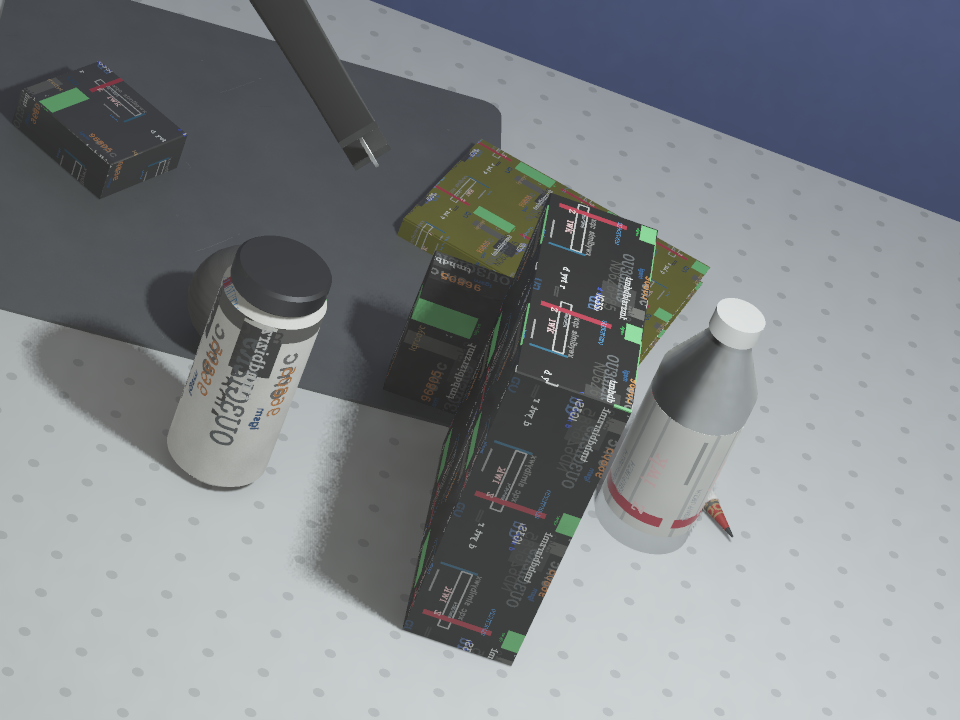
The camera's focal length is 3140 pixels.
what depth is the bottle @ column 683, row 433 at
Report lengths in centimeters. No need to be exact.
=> 183 cm
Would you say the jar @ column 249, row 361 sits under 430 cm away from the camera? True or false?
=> true
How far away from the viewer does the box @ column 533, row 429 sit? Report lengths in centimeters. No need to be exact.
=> 167 cm
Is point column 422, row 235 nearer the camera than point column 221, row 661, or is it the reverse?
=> point column 221, row 661
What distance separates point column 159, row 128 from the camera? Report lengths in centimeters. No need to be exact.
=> 200 cm
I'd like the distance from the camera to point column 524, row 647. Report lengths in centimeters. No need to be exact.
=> 179 cm
